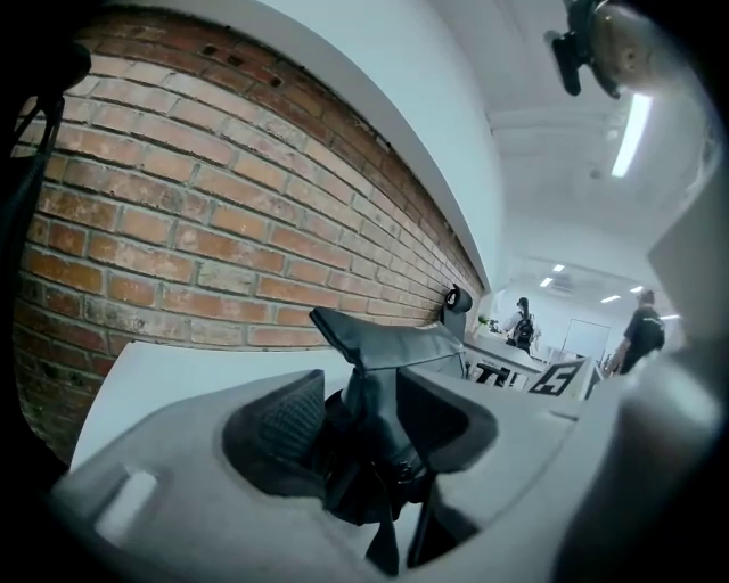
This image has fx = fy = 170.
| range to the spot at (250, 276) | 32 centimeters |
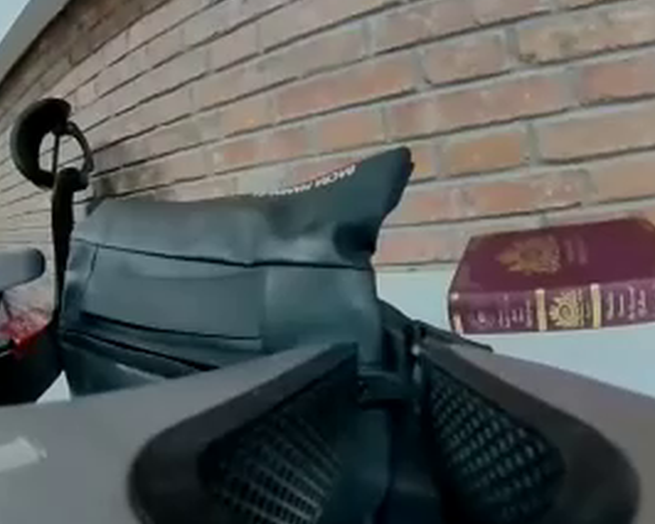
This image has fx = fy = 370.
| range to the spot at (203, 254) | 21 centimeters |
